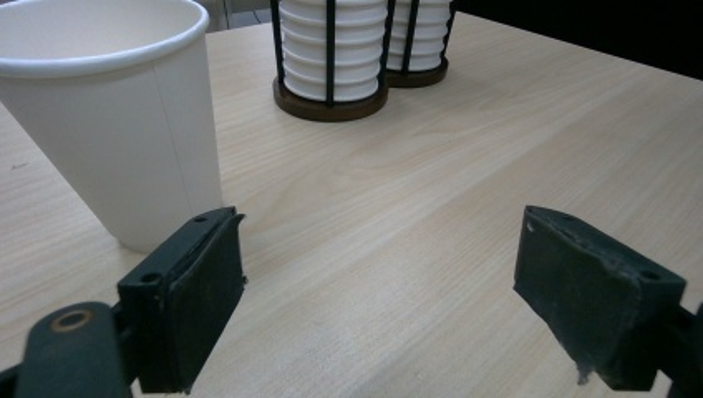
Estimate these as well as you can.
Tell me the distance from the viewpoint to point (x=614, y=116). No need to be exact. Answer: Somewhere near 13 in.
How far away from the viewer does point (x=304, y=100) sit? No need to be exact. Answer: The depth is 12 in.
i need the depth for point (x=322, y=297)
No need to be exact. Answer: The depth is 7 in.
Estimate the distance from the camera to point (x=352, y=191). No need to be exact. Answer: Approximately 9 in.
